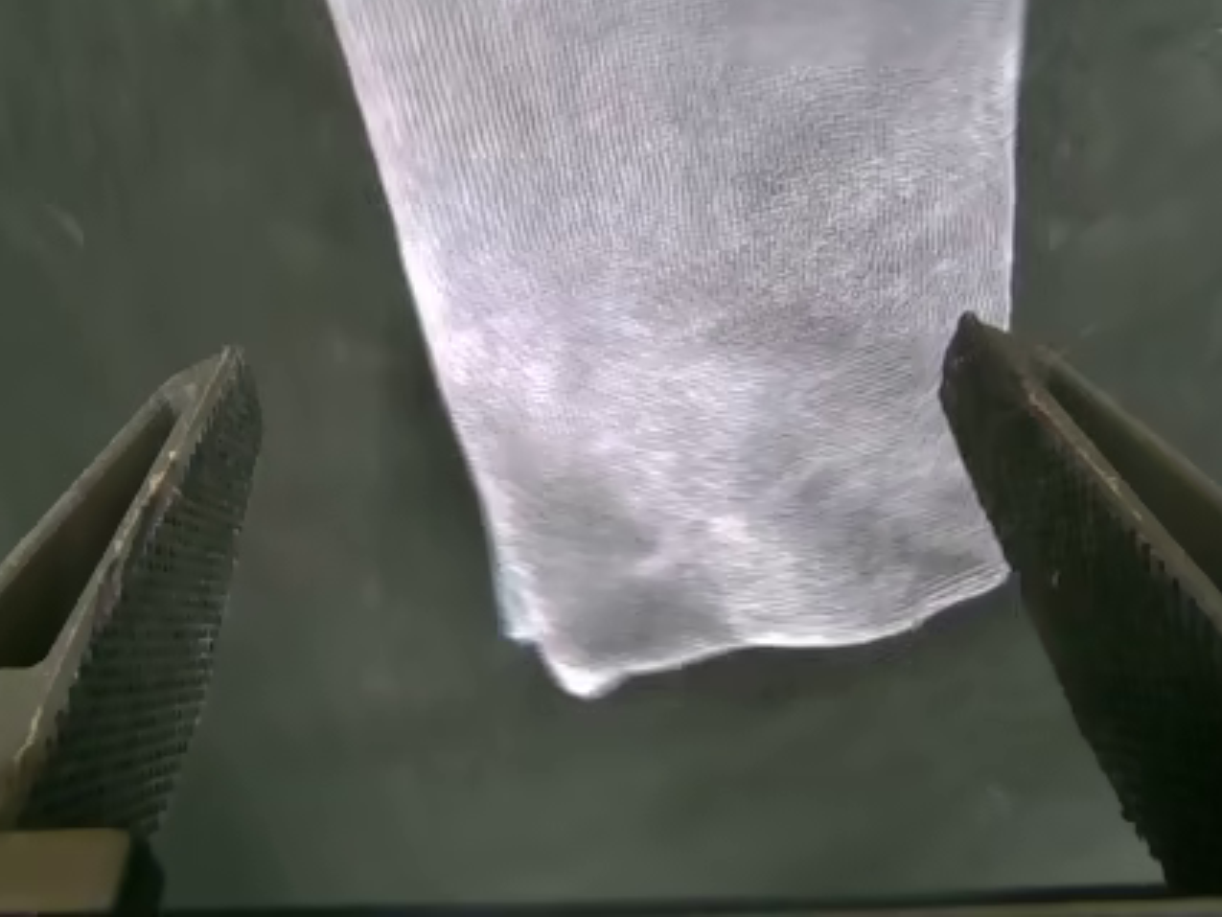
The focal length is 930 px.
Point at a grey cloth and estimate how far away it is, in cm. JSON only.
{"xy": [688, 70], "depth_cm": 15.8}
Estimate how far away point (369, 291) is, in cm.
17.8
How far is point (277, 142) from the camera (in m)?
0.165
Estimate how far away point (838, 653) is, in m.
0.222
